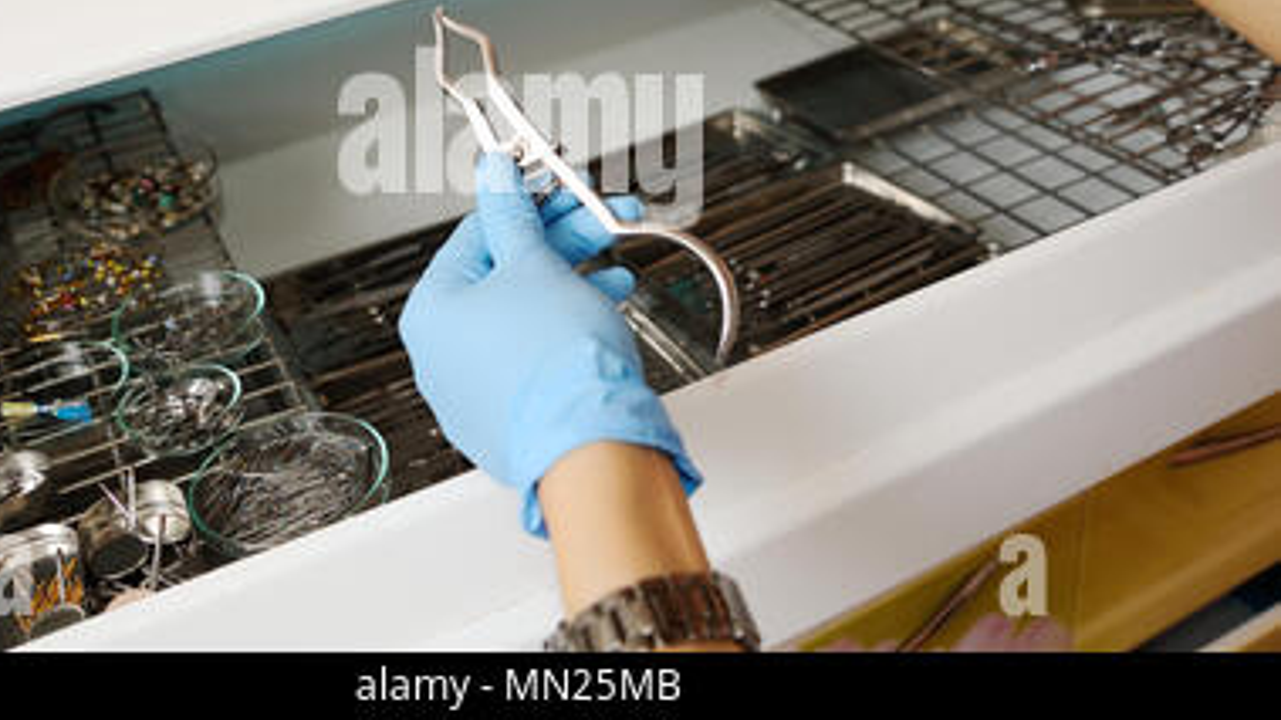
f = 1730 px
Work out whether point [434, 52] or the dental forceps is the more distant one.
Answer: Point [434, 52] is more distant.
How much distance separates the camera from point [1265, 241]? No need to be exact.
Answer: Estimated at 727 mm.
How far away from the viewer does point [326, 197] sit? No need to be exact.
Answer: About 1004 mm.
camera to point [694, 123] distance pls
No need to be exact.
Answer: Around 1043 mm.
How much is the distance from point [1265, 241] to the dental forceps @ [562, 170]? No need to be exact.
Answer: I get 311 mm.
